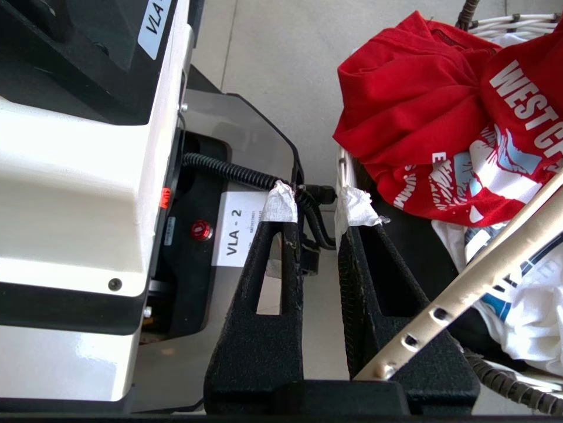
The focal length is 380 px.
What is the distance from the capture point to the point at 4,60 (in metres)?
0.10

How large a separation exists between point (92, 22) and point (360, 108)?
0.31 meters

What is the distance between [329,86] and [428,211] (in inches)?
21.80

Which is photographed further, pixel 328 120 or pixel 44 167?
pixel 328 120

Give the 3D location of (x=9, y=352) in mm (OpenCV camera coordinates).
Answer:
(-217, 112, 304)

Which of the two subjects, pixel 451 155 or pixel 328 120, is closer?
pixel 451 155

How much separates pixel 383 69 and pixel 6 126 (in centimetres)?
33.4

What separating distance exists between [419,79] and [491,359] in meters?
0.27

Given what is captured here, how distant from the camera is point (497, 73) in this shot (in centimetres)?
33.3

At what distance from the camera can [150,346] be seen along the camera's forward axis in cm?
49.7

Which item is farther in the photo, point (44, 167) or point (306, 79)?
point (306, 79)

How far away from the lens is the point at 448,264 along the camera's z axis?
1.186 ft

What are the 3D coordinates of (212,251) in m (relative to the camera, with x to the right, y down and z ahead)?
(-0.093, 0.053, 0.513)

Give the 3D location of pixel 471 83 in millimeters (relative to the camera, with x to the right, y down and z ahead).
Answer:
(186, -125, 370)

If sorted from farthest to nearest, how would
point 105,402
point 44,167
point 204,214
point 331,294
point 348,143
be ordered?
1. point 331,294
2. point 204,214
3. point 348,143
4. point 105,402
5. point 44,167

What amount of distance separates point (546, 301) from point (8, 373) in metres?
0.44

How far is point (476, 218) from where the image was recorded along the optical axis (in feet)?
1.09

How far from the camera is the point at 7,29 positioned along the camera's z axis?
0.300 feet

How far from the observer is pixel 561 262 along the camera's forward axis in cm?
32.9

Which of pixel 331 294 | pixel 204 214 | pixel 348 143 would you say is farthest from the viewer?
pixel 331 294

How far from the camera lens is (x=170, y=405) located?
0.48 metres

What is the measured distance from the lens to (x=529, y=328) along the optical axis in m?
0.31

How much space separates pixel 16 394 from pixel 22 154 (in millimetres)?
261
